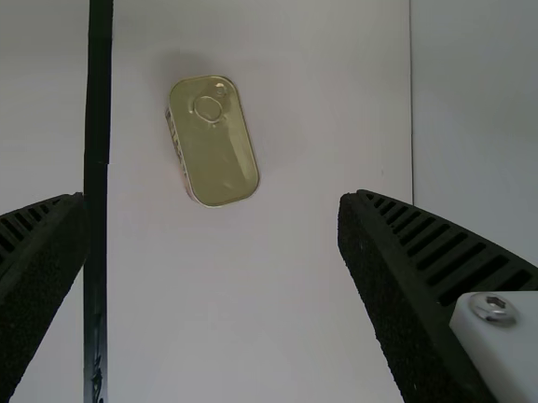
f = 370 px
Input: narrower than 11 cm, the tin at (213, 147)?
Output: yes
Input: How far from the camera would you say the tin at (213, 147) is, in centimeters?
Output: approximately 28.2 cm
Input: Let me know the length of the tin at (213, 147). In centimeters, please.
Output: approximately 9.9 cm
